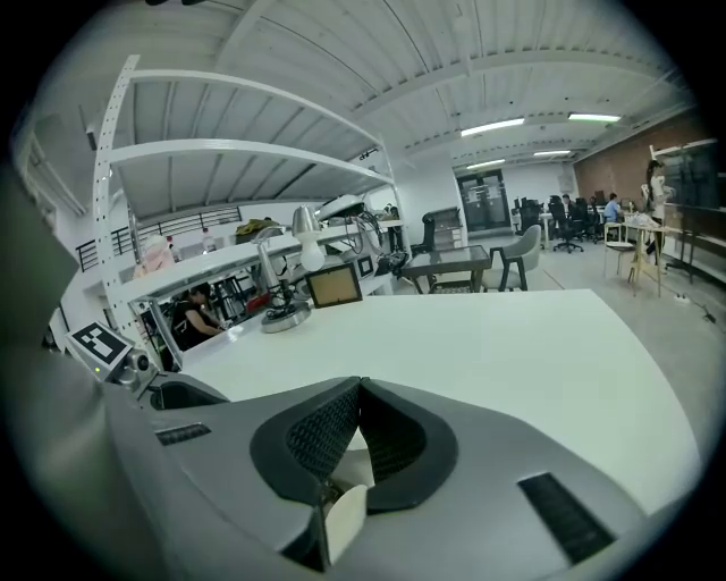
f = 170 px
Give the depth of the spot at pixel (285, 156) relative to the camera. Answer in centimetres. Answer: roughly 61.5 centimetres
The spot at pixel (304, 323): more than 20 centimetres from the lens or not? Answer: yes
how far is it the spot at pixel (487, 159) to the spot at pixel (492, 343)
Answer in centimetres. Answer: roughly 593.8 centimetres
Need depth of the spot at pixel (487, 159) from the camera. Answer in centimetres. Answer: roughly 346.1 centimetres
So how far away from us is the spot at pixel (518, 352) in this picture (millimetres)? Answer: roughly 157 millimetres
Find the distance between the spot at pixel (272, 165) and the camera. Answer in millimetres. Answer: roughly 693 millimetres
